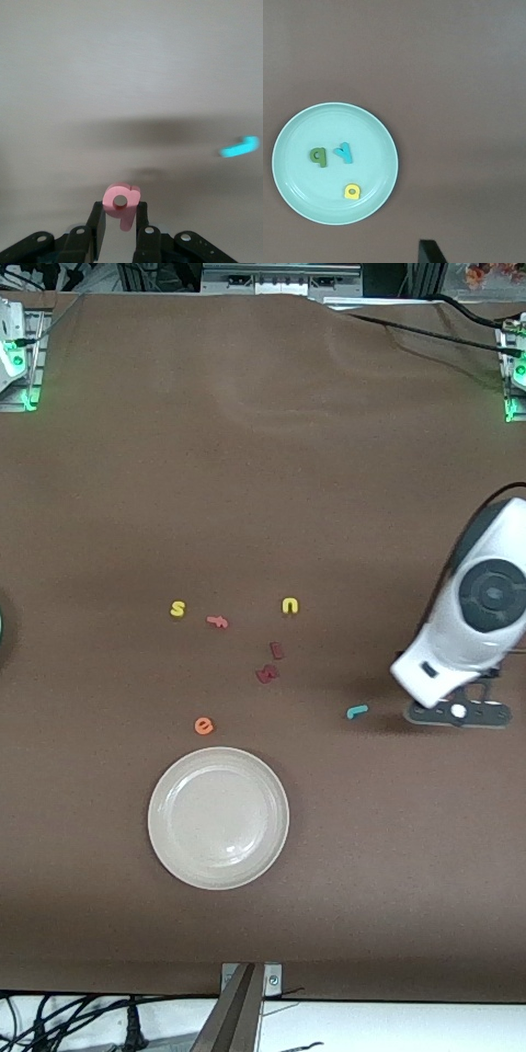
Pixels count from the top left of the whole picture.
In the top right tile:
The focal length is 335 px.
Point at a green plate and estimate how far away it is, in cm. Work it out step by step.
Pixel: (296, 194)
Edges: (271, 164), (398, 164)
Apparent span = 398 - 271 = 127 px
Physical span ≈ 20.1 cm
Distance = focal length × physical span / apparent span = 335 × 20.1 / 127 = 53.0 cm
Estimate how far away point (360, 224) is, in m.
0.56
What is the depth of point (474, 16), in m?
0.51
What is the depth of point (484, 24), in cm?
51.2
